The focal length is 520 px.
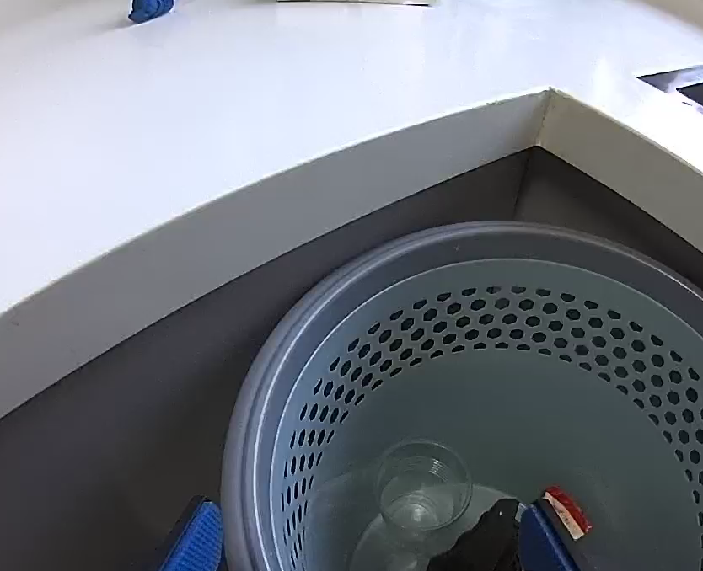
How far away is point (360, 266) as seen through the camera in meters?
0.234

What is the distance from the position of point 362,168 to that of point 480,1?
312 mm

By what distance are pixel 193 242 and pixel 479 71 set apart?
17.9 cm

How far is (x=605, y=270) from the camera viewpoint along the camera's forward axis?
0.841 feet

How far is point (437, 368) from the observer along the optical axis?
0.310 meters

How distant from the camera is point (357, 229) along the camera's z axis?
0.228m

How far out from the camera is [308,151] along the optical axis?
181 millimetres

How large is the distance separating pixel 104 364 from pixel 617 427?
11.70 inches

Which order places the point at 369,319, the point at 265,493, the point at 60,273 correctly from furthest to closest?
1. the point at 369,319
2. the point at 265,493
3. the point at 60,273

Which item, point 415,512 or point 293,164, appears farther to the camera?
point 415,512

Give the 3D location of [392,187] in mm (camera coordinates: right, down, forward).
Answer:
(17, -42, 215)

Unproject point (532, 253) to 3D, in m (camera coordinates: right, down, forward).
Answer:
(0.095, -0.019, 0.263)

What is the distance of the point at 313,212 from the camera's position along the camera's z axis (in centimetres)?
19.5

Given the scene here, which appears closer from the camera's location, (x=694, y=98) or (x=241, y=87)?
(x=241, y=87)

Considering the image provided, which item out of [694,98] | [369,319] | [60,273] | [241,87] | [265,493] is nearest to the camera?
[60,273]

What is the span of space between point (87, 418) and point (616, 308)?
26.9cm

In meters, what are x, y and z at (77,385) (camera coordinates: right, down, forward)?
(-0.097, 0.032, 0.163)

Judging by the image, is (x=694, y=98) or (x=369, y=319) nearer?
(x=369, y=319)

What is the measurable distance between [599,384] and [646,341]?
0.049m

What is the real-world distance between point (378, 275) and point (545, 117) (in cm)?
12.9

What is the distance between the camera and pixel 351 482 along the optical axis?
316 mm

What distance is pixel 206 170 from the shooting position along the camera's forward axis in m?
0.173

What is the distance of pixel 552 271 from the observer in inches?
10.51
